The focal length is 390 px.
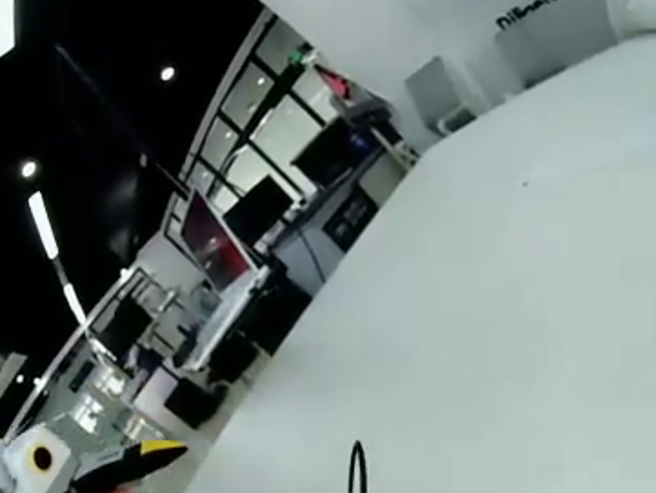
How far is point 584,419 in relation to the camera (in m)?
0.17

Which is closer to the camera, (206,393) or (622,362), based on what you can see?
(622,362)

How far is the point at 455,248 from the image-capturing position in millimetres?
474

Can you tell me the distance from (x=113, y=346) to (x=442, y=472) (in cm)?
395.3

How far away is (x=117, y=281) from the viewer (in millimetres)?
5447

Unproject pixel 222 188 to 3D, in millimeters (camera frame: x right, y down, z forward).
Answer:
(-1364, -778, 4845)

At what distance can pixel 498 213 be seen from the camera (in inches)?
17.82

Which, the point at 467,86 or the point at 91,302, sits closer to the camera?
the point at 467,86

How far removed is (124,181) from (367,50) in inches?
125.92

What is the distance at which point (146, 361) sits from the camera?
368.6 centimetres

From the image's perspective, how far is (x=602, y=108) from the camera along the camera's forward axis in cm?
45.1

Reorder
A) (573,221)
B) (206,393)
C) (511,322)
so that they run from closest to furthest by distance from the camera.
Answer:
(511,322)
(573,221)
(206,393)

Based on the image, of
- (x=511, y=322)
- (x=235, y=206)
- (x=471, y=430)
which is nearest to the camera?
(x=471, y=430)

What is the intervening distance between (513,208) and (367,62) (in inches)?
87.65

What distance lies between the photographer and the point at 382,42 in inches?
86.64

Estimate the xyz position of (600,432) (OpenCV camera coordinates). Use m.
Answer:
(0.146, 0.094, 0.150)

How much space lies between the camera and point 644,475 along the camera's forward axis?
110mm

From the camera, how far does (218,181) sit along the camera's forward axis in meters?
4.79

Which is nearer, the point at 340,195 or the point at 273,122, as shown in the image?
the point at 340,195

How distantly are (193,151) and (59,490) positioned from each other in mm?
4682

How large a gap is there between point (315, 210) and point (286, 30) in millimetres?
2067

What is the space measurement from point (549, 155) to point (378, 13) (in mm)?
2108

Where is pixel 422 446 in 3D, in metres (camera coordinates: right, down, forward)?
(0.068, 0.146, 0.249)
